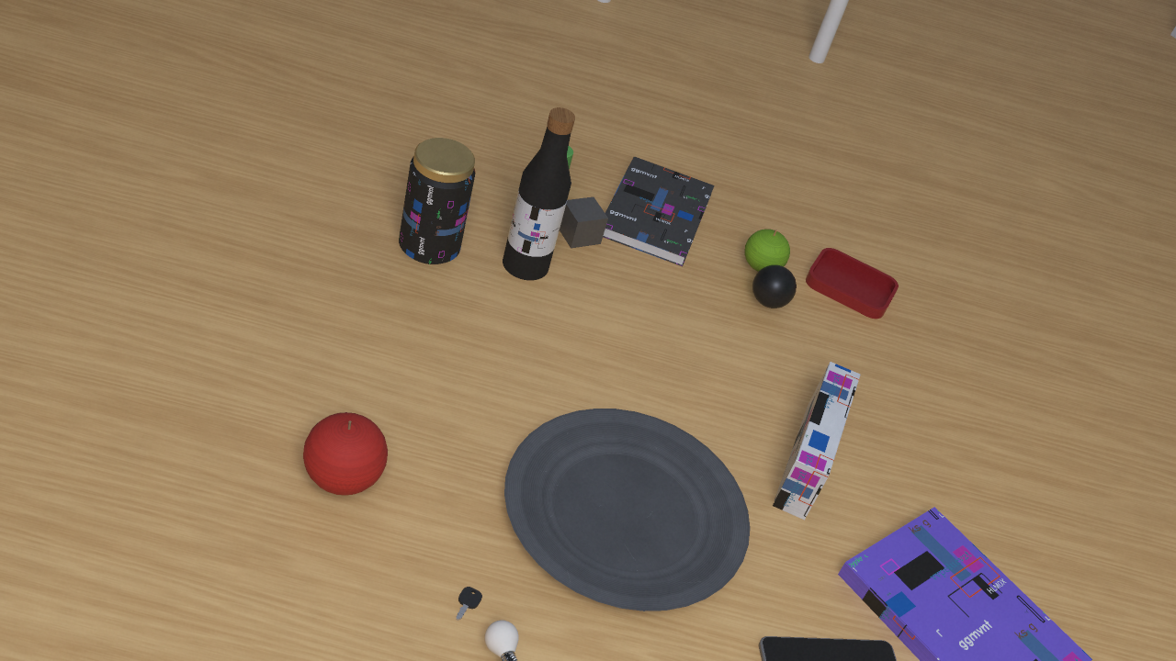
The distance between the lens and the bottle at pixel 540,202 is 148 centimeters.
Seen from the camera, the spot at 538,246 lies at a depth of 153 centimeters.
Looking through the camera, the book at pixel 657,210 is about 170 centimeters away.
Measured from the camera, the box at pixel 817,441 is 136 centimeters away.
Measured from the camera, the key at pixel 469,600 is 121 centimeters away.
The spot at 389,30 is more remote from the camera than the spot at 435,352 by 47 centimeters.
